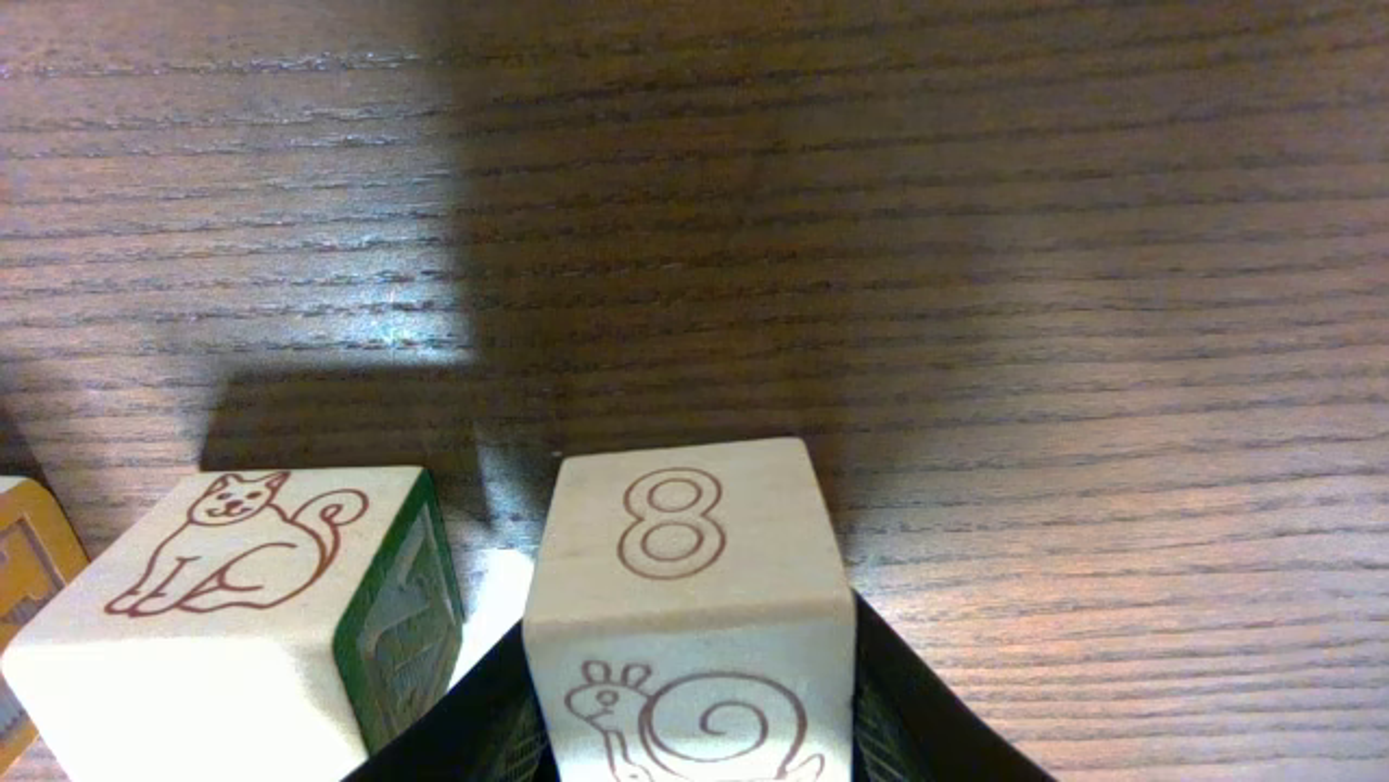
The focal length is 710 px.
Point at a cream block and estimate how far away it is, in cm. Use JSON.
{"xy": [686, 626], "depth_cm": 6.5}
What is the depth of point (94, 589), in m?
0.069
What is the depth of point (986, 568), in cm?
9.9
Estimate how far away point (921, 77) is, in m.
0.071
